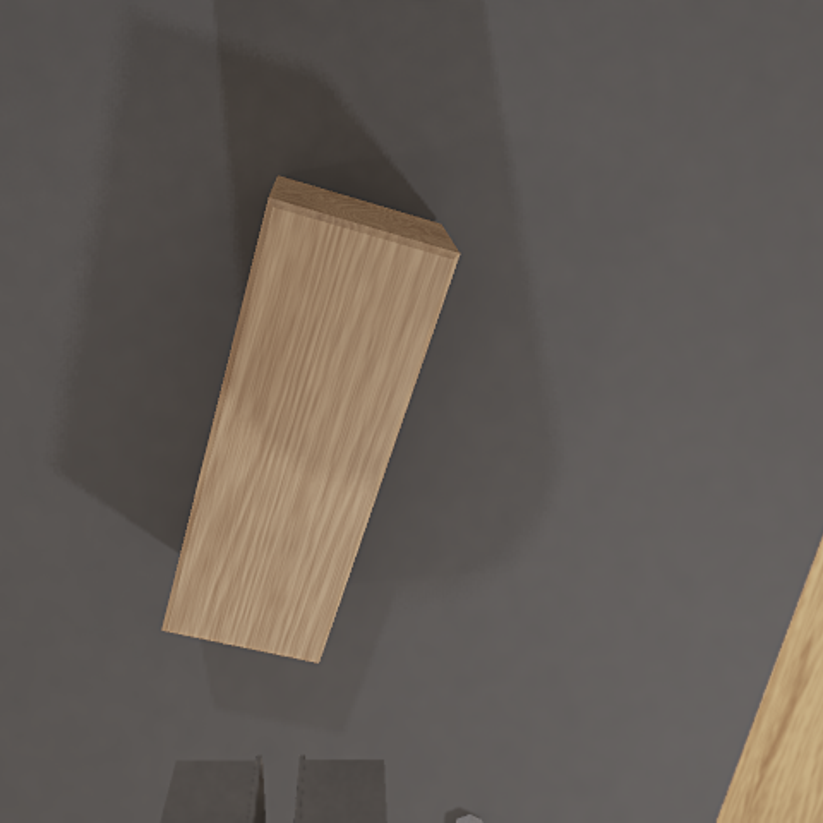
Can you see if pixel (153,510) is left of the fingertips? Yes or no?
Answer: Yes
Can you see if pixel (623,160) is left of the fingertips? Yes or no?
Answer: No
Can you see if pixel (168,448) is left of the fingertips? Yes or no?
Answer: Yes
